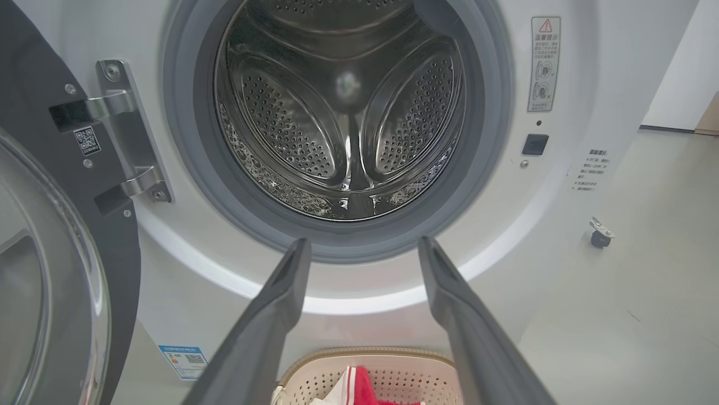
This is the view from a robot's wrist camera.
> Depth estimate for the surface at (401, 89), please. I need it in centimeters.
55.0cm
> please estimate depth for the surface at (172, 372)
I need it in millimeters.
443mm
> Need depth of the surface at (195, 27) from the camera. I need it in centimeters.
21.5cm
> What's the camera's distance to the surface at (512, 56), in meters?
0.233m
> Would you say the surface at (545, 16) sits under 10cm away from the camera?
No
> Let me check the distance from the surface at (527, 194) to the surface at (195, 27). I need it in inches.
13.8in
